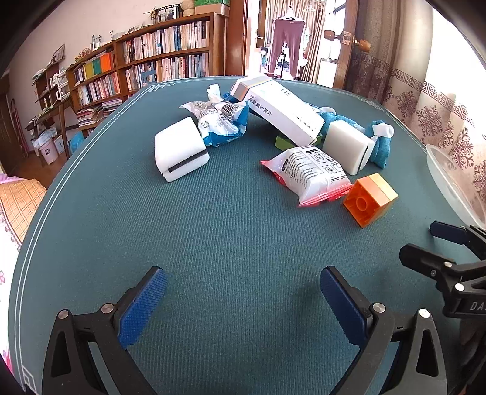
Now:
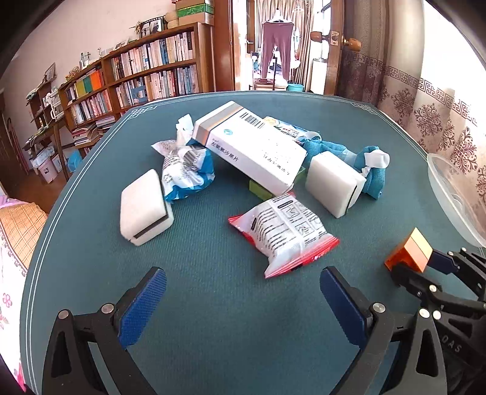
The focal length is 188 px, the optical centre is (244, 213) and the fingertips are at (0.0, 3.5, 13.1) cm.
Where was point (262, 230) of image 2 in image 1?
[295, 166]
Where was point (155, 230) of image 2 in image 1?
[190, 165]
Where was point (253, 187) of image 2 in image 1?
[279, 142]
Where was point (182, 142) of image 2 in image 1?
[216, 100]
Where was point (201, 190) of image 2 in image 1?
[233, 140]
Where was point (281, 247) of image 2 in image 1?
[313, 178]
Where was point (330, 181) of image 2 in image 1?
[346, 141]
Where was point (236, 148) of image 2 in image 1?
[271, 104]
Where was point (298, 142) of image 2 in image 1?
[317, 113]
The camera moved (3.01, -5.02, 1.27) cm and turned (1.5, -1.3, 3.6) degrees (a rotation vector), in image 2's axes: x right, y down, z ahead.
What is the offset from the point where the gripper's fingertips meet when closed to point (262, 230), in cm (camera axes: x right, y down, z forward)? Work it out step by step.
Same point in image 1: (295, 166)
Lens distortion: small
Without the rotation = (295, 166) rotated by (-1.5, 1.3, -3.6) degrees = (296, 168)
Disparity in y = 168 - 230 = -62 px
Pixels from centre = 168 - 213 = -45 px
Depth = (focal length * move down - pixels from centre * move ahead) / disparity = (188 * (-5.02) - (-45) * 1.27) / (-62) = (-943.76 - (-57.15)) / (-62) = -886.61 / (-62) = 14.3 cm
Right of the camera = (x - centre x) * depth / focal length = (262 - 244) * 14.3 / 188 = 1.4 cm
Down from the camera = (y - centre y) * depth / focal length = (230 - 213) * 14.3 / 188 = 1.3 cm
From the fingertips = (right, down, depth) - fingertips = (1.4, 1.3, 14.3) - (0.0, 3.5, 13.1) = (1.4, -2.2, 1.2) cm
Between the fingers? no
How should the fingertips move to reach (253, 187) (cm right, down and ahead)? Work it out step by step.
Same point in image 1: (279, 142)
Lens distortion: too large to triangulate
Depth by eye: about 18.6 cm
Right of the camera = (x - centre x) * depth / focal length = (253 - 244) * 18.6 / 188 = 0.9 cm
Down from the camera = (y - centre y) * depth / focal length = (187 - 213) * 18.6 / 188 = -2.6 cm
From the fingertips = (right, down, depth) - fingertips = (0.9, -2.6, 18.6) - (0.0, 3.5, 13.1) = (0.9, -6.1, 5.5) cm
Between the fingers? no
